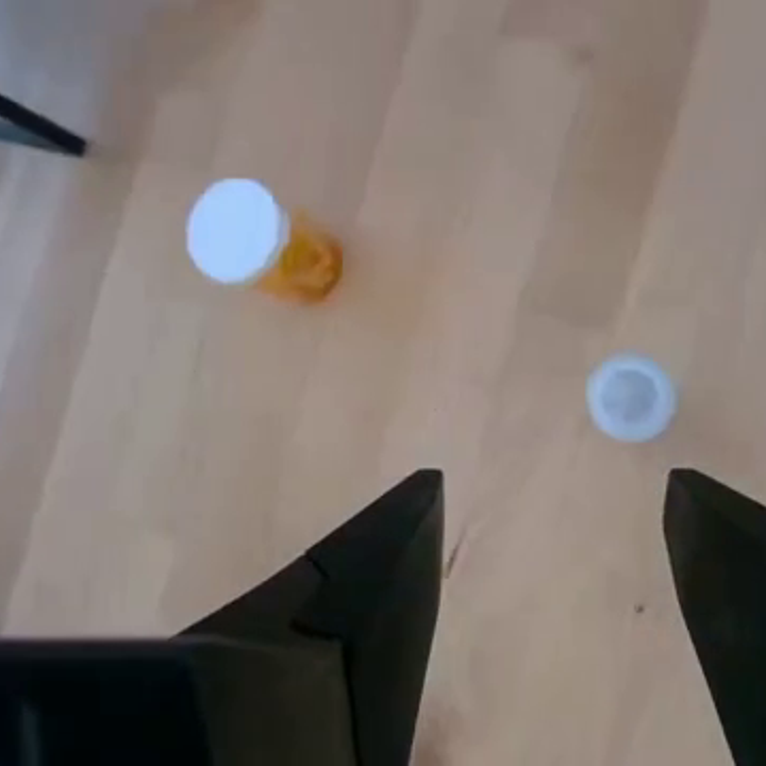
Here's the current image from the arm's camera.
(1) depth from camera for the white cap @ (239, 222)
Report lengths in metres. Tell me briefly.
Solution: It's 0.292 meters away.
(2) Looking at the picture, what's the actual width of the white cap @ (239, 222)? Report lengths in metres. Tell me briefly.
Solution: Something like 0.045 meters.
